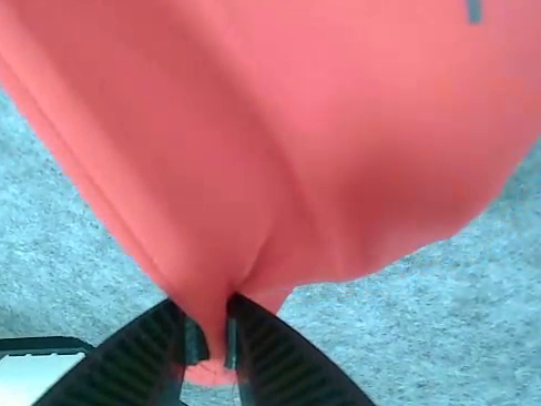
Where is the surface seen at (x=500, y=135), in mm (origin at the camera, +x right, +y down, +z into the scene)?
(55, -16, 123)

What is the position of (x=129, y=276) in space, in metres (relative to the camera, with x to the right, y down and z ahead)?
(-0.055, 0.029, 0.193)

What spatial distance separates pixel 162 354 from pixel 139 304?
0.106 m

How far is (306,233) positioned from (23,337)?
16.9cm

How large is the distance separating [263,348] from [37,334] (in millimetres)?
169

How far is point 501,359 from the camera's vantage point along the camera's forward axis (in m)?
0.192

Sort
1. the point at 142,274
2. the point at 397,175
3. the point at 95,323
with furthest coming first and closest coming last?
the point at 95,323 > the point at 142,274 > the point at 397,175

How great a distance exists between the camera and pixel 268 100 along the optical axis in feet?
0.408

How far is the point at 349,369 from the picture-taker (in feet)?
0.693

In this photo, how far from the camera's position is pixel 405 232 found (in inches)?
5.65

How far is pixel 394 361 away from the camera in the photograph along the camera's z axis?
0.664ft

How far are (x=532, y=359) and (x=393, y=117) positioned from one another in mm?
123

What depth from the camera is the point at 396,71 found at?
4.59 inches

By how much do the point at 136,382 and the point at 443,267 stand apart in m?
0.109

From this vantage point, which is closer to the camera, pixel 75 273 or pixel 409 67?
pixel 409 67

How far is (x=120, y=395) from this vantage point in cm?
8.9

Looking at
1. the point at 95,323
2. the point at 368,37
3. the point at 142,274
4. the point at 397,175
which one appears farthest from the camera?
the point at 95,323

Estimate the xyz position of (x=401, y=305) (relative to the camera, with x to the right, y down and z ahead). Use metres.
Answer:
(0.047, 0.037, 0.180)

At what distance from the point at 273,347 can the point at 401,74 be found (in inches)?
2.67

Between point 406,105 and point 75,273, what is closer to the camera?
point 406,105

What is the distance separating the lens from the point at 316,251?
149 millimetres

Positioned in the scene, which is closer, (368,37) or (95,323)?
(368,37)

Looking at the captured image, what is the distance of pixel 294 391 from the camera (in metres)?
0.093
